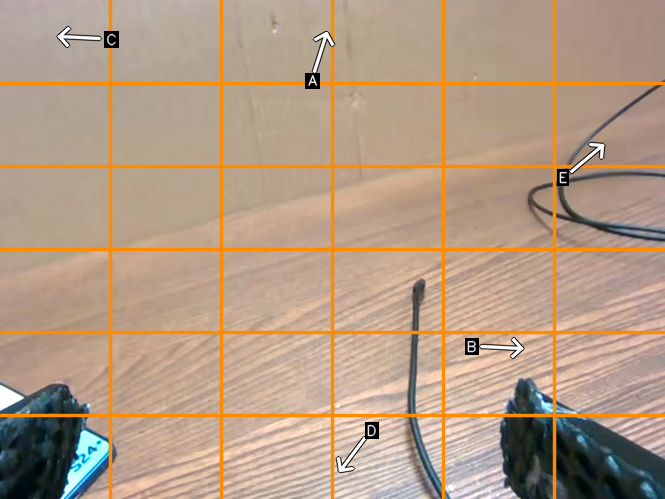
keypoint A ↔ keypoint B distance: 44.7 centimetres.
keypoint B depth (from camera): 34.7 centimetres.
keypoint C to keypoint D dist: 51.8 centimetres.
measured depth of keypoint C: 47.0 centimetres.
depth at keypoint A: 57.9 centimetres.
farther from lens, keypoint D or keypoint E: Keypoint E.
